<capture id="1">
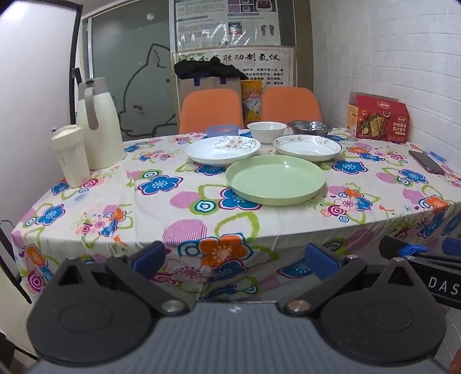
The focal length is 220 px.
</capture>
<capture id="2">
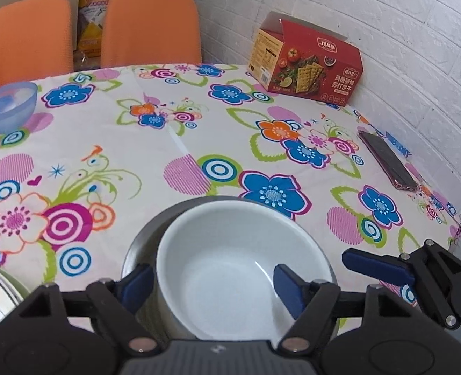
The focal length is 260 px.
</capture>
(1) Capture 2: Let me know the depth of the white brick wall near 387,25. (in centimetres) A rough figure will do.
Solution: 44cm.
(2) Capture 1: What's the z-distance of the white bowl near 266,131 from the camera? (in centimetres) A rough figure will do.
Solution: 57cm.
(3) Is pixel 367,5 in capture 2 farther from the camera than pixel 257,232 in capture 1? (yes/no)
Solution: Yes.
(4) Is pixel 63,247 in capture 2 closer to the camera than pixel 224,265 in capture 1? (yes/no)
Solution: Yes.
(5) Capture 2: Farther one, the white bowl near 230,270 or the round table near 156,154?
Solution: The round table.
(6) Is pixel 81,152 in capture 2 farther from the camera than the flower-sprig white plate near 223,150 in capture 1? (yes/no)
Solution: No.
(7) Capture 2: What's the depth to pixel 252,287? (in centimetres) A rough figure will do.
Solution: 20cm.
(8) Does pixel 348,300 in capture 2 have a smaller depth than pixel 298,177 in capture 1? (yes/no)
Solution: Yes.
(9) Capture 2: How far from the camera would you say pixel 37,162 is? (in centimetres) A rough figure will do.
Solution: 23cm.
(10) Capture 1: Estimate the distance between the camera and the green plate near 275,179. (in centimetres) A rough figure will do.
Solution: 41cm.
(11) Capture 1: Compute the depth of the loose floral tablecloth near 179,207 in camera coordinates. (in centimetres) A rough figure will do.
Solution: 34cm.
